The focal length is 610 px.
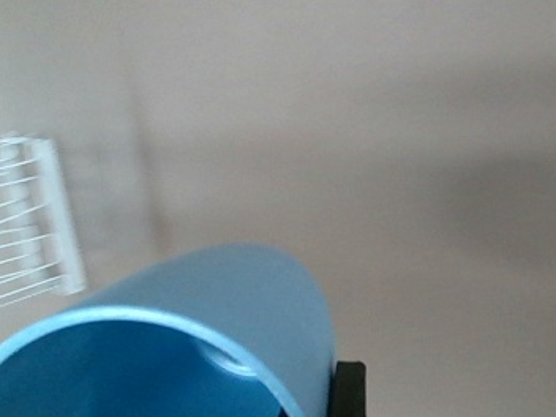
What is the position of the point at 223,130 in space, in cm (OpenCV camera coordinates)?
(-5.4, -8.0, 63.5)

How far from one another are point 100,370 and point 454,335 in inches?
14.43

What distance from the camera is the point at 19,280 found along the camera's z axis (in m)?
1.05

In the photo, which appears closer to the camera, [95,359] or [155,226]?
[95,359]

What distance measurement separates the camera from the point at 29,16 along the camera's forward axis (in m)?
0.86

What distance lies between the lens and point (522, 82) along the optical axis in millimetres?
392

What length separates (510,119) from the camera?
1.329 ft

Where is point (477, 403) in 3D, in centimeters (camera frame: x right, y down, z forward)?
(16.4, 16.1, 49.3)

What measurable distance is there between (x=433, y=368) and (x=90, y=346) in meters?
0.40

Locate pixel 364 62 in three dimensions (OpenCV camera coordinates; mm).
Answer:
(69, -118, 483)

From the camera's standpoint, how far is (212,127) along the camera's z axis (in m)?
0.65

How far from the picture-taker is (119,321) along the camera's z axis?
192 mm

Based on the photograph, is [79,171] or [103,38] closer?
[103,38]

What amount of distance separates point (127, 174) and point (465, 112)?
0.48 metres

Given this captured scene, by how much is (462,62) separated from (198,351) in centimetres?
29.7

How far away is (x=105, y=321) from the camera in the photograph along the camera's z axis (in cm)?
18.5

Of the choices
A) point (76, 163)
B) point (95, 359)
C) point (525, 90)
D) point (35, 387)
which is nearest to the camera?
point (35, 387)

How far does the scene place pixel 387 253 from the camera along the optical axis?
0.52m

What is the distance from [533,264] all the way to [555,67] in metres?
0.14

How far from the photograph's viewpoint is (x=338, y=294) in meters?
0.58

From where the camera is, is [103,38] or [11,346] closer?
[11,346]

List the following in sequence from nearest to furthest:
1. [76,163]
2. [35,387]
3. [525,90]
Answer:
[35,387] < [525,90] < [76,163]

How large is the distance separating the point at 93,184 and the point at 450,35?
0.58 m
